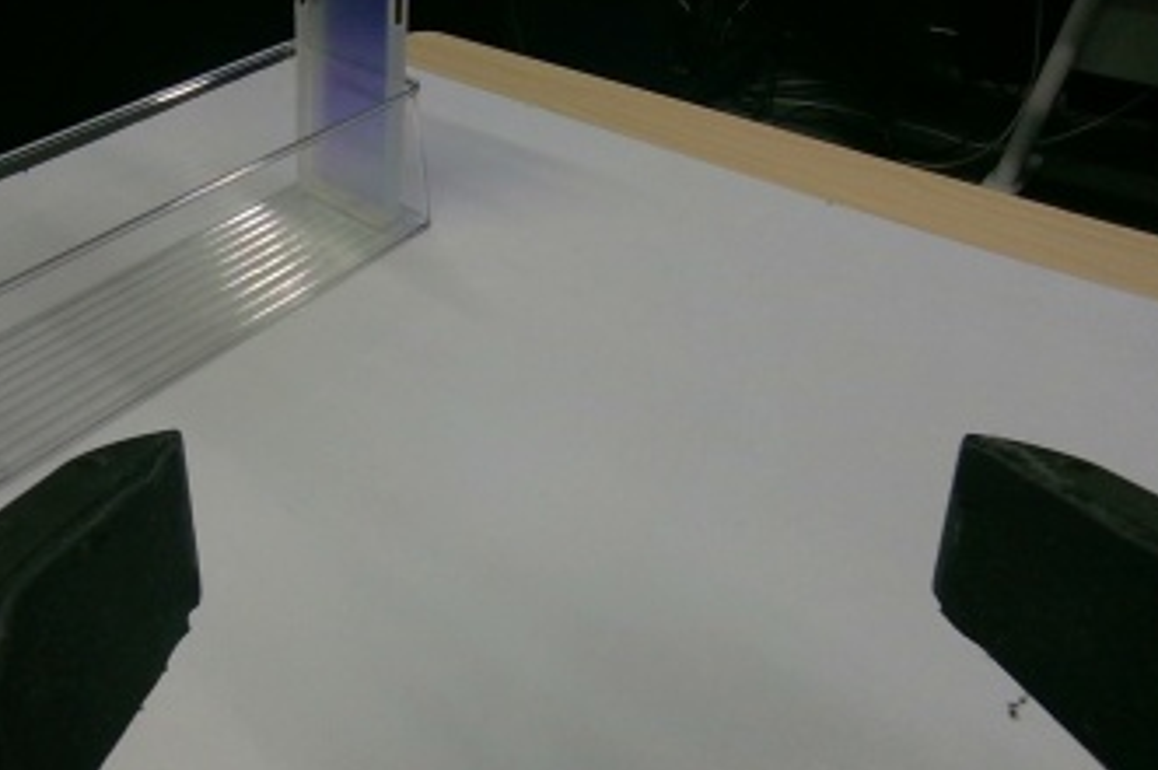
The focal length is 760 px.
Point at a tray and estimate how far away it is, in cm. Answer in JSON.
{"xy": [8, 348], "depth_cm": 34.4}
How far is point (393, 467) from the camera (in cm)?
28.4
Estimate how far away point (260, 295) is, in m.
0.361
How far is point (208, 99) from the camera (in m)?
0.511
